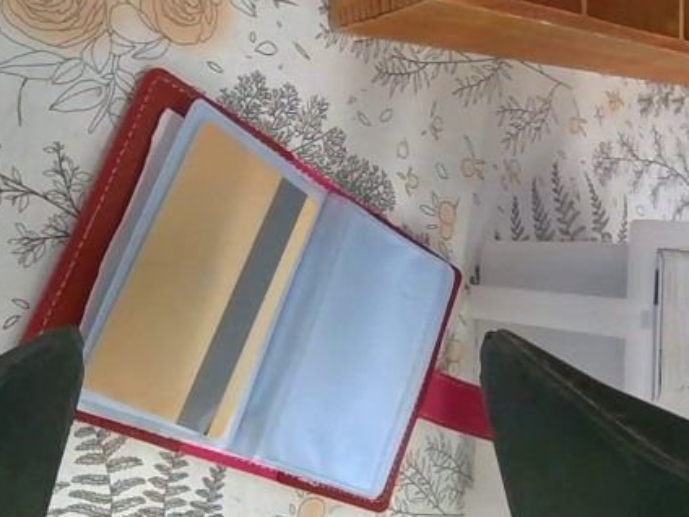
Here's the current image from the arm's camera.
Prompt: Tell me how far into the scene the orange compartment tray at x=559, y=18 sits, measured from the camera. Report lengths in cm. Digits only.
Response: 26.2

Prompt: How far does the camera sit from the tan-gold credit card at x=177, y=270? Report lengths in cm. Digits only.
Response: 20.4

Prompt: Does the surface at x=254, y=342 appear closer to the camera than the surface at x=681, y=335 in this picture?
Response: Yes

